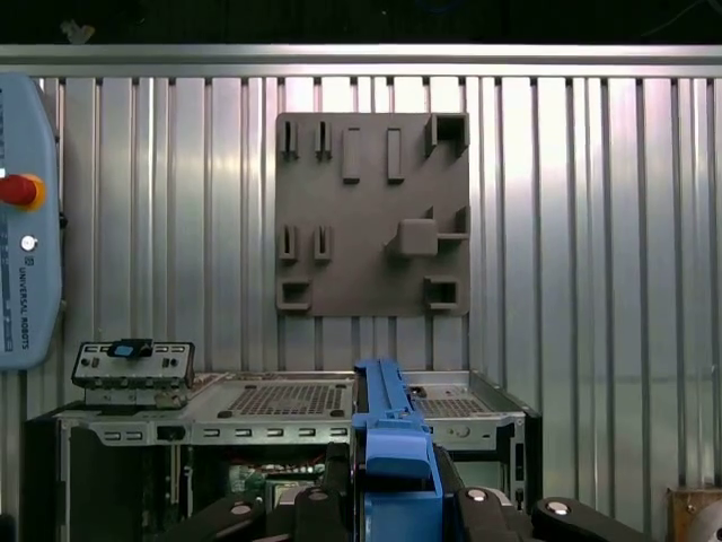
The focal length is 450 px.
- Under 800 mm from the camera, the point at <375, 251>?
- Yes
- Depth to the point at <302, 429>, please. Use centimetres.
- The depth is 30.7 cm.
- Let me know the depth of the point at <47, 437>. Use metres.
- Maybe 0.305 m.
